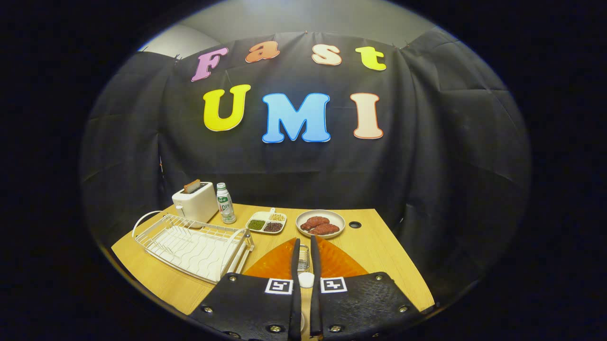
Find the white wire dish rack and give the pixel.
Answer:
[192, 246]

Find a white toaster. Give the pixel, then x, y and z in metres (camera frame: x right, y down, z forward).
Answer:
[196,203], at (-0.422, 0.116, 0.472)

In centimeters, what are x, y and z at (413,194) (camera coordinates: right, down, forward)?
(58.8, 11.2, 71.1)

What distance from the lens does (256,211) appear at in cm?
69.0

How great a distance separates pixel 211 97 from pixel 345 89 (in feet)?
2.433

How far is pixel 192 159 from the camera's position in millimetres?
735

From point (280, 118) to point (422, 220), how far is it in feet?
3.171

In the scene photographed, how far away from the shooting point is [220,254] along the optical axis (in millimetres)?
368

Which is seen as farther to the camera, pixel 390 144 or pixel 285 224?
pixel 390 144

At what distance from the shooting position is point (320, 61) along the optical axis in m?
0.609

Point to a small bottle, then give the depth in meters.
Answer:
[226, 203], 0.538 meters

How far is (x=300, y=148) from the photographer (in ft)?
2.446

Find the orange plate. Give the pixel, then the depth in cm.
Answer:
[280, 262], 8.9 cm

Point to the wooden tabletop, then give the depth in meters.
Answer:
(379, 256), 0.388 meters

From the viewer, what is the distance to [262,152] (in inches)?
29.35

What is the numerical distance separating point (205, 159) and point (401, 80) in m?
1.255

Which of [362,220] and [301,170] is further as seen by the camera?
[301,170]

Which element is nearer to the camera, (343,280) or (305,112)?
(343,280)

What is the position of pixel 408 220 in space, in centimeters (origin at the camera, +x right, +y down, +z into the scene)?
(58.2, 29.3, 72.5)

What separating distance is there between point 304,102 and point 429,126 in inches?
26.46

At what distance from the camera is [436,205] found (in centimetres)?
58.1

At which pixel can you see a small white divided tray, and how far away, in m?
[269,224], 0.575 m

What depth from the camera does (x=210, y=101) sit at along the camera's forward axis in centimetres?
64.9
